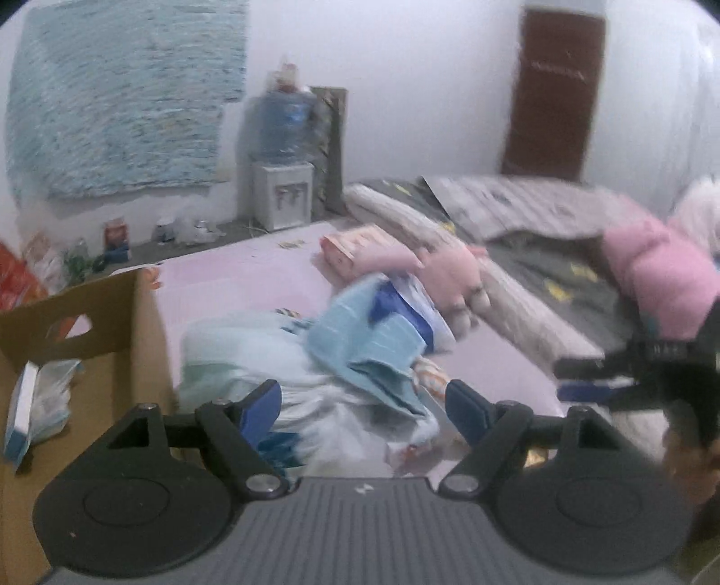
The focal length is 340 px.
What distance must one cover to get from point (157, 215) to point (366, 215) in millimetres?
1444

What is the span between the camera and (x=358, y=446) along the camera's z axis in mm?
253

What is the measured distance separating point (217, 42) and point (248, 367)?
1.765 m

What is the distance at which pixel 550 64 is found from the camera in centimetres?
182.7

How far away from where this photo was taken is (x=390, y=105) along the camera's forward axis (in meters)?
1.856

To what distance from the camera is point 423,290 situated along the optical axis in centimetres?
44.8

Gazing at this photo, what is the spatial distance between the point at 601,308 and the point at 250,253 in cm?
66.2

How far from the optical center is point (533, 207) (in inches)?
28.77

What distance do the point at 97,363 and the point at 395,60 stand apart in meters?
2.171

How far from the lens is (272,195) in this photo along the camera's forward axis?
1.627m

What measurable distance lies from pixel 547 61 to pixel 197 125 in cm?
251.8

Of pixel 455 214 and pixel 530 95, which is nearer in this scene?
pixel 455 214

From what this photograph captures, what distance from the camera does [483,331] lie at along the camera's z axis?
0.472 meters

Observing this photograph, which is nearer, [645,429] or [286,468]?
[286,468]

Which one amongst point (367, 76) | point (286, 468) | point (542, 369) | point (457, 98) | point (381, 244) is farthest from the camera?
point (457, 98)

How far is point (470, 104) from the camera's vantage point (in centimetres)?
213.0

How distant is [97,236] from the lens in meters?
1.361

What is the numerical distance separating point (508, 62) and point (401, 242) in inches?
103.63

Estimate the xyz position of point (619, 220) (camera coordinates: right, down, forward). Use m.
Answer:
(0.668, -0.233, 0.689)

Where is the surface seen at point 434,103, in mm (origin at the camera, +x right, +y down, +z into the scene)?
(465, -1404, 1990)

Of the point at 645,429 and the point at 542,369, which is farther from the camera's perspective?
the point at 542,369

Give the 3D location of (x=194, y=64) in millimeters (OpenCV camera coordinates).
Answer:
(-841, -1197, 1182)

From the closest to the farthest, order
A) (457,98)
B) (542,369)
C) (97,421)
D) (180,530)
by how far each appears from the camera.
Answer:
(180,530), (97,421), (542,369), (457,98)
